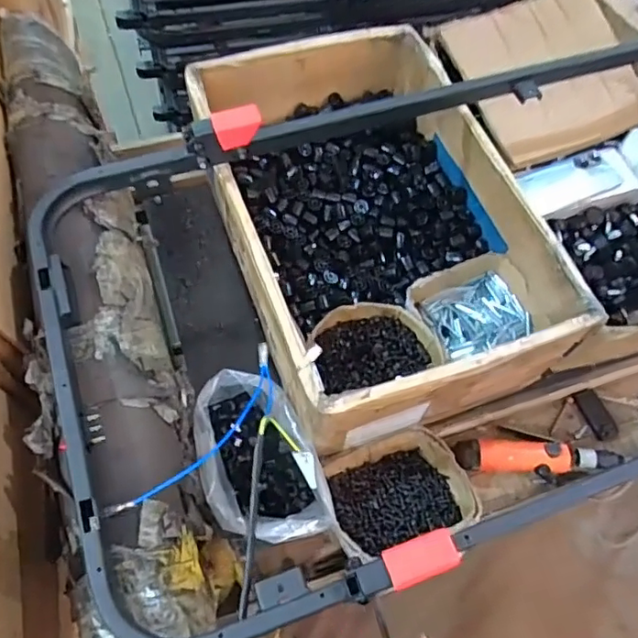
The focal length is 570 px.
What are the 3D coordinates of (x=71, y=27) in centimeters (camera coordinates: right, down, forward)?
(-48.7, -57.3, 111.3)

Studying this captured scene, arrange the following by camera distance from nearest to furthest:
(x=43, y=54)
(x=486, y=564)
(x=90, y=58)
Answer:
1. (x=43, y=54)
2. (x=486, y=564)
3. (x=90, y=58)

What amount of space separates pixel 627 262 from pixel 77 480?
78.2cm

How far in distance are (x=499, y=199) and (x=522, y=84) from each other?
15.0 cm

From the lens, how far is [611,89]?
35.18 inches

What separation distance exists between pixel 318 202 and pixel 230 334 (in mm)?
232

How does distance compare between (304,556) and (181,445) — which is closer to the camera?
(181,445)

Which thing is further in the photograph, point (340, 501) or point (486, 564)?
point (486, 564)

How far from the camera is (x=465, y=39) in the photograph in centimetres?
91.9

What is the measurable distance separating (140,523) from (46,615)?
183mm

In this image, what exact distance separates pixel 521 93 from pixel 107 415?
0.630m

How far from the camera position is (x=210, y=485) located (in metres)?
0.597

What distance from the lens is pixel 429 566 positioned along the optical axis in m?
0.419

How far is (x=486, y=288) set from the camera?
0.786 meters

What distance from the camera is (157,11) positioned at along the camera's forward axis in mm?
1311

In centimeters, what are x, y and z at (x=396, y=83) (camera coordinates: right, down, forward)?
(12.7, -38.4, 92.6)

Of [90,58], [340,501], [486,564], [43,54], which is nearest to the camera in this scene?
[340,501]

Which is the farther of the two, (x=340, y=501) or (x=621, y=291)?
(x=621, y=291)

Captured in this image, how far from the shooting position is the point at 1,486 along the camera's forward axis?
536 mm

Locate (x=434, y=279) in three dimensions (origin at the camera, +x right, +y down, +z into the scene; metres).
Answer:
(0.150, -0.052, 0.737)

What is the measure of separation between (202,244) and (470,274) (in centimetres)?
39.5

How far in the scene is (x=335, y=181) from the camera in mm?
832

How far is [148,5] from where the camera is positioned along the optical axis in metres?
1.303
